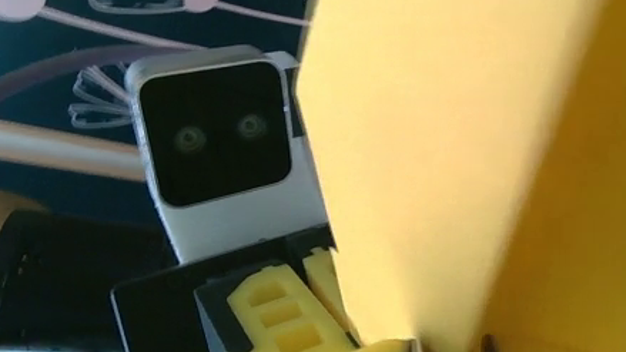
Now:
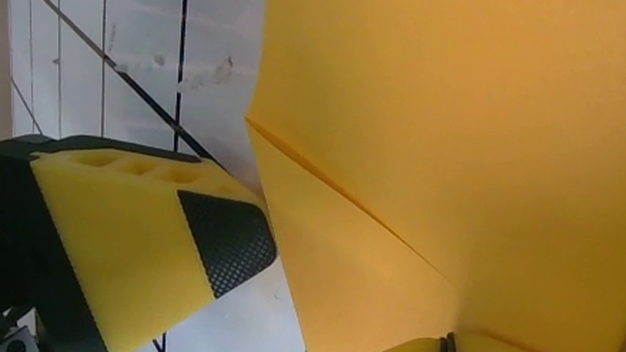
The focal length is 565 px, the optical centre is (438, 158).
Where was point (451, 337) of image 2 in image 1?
on the gripper
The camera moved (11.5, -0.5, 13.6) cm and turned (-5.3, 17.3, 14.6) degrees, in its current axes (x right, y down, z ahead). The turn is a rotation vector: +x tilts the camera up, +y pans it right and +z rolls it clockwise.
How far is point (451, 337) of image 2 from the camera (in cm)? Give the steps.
Same point in image 1: it moves with the camera, so can't triangulate
Depth by eye ~ 8.9 cm
